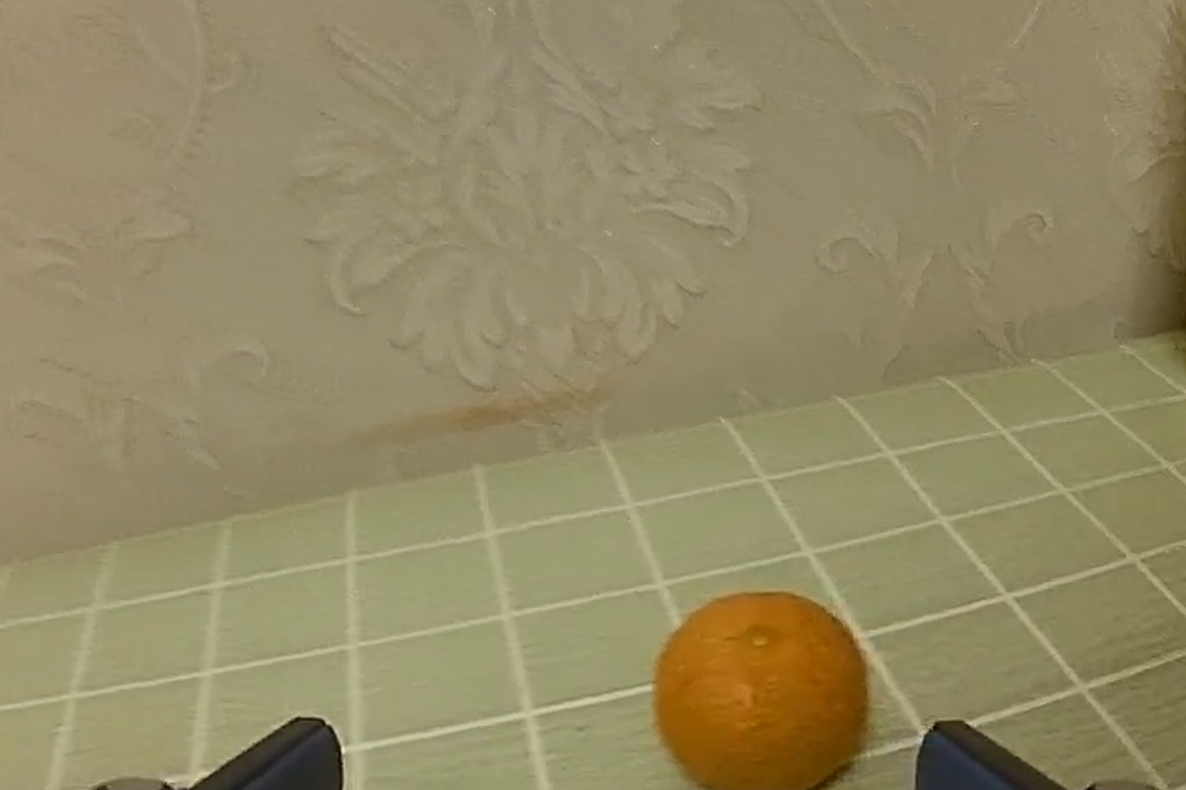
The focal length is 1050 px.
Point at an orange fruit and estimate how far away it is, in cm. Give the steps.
Location: (758, 683)
Opposite edges: (654, 695), (866, 695)
Size in the image = 866 - 654 = 212 px
Actual size: about 3.8 cm
Depth = focal length * actual size / size in the image = 1050 * 3.8 / 212 = 18.8 cm
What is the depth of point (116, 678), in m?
0.237
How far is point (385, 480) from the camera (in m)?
0.332
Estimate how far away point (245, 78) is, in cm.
26.6
